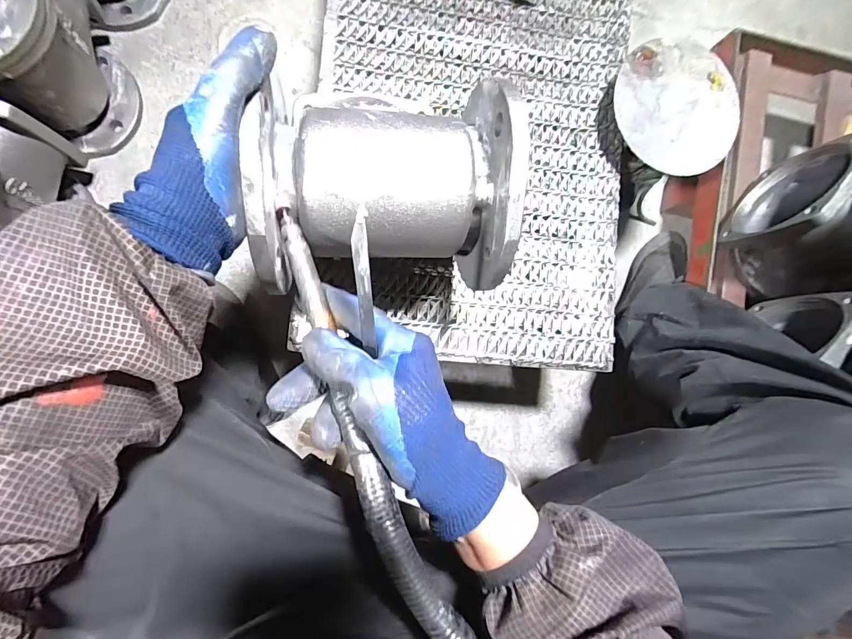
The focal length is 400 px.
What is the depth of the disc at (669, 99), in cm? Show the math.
Edges: (678, 40), (678, 177)
Physical size: about 16.9 cm
Size in pixels = 177 - 40 = 137 px
Depth = focal length * physical size / size in pixels = 400 * 16.9 / 137 = 49.3 cm
